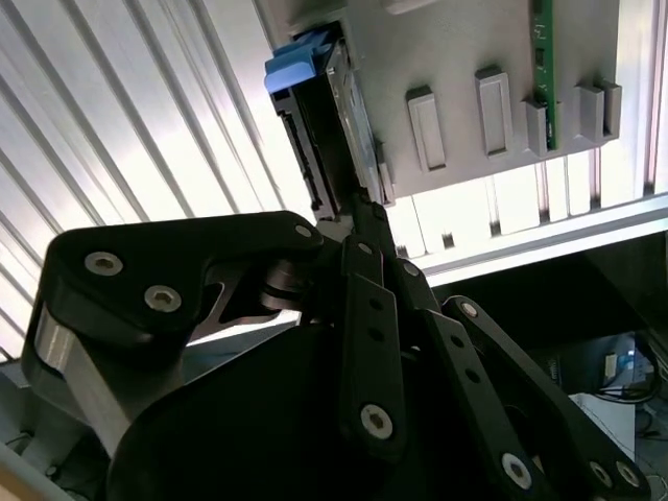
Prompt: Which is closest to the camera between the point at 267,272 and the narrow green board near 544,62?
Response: point at 267,272

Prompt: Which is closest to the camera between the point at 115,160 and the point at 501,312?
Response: point at 115,160

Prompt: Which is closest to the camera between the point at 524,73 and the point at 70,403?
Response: point at 70,403

